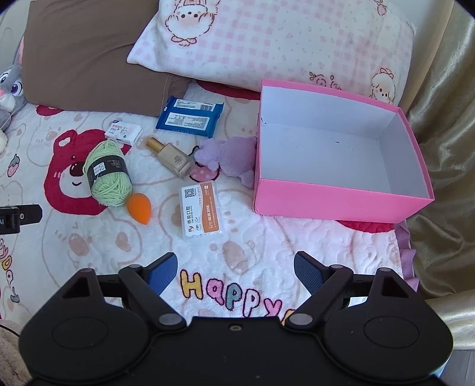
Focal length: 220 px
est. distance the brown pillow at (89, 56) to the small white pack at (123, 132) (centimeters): 24.4
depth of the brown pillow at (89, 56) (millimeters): 353
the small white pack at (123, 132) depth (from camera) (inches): 15.6
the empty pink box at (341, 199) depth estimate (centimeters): 27.1
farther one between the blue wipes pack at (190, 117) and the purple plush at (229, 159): blue wipes pack
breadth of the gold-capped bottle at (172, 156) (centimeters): 4.0
